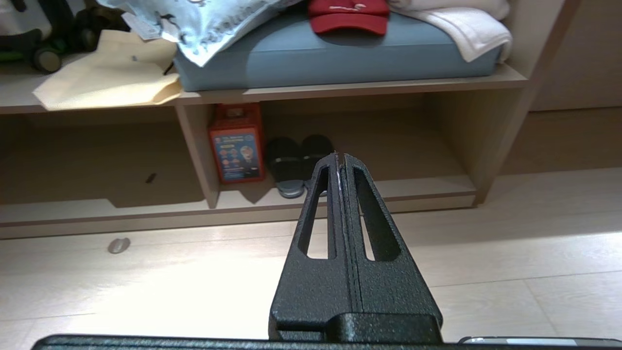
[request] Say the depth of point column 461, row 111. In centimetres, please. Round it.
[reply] 101
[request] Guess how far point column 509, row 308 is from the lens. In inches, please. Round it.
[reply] 30
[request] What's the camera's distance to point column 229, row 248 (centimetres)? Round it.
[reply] 90
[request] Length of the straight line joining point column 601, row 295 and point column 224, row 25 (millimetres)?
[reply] 1074
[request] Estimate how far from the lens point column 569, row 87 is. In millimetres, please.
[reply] 1323
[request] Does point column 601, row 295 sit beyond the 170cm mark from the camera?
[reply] No
